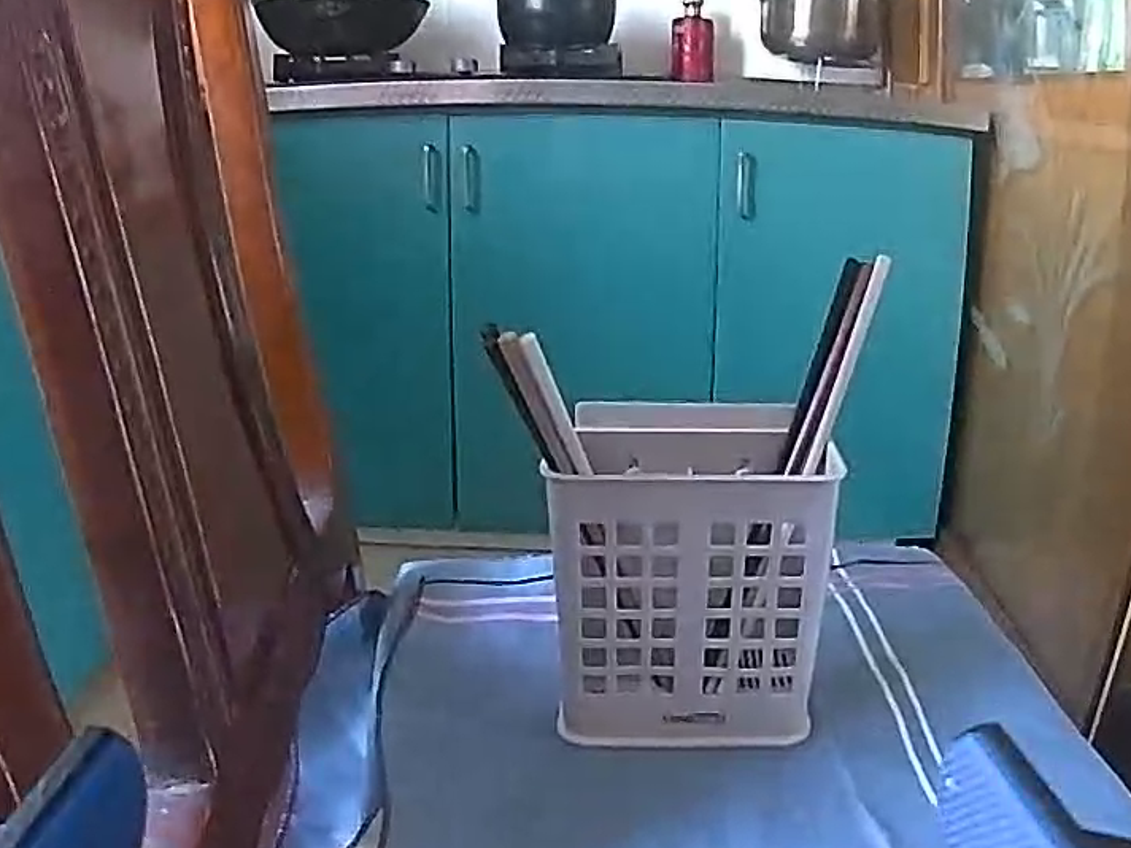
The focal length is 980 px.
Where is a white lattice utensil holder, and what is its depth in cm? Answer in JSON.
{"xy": [688, 561], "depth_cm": 46.6}
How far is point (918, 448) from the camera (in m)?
1.592
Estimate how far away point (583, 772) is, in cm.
47.9
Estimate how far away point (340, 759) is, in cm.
47.7
